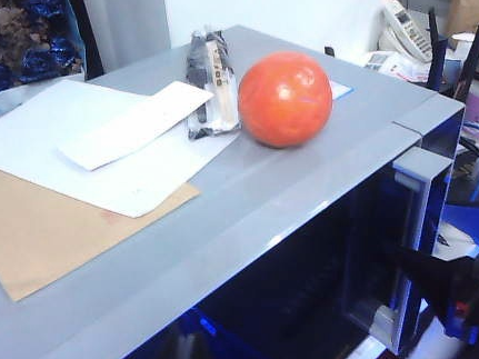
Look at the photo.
Q1. Robot, how far forward along the approach axis is the microwave at (203, 238) from your fingertips? Use cm. Answer in JSON.
A1. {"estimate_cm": 20.0}

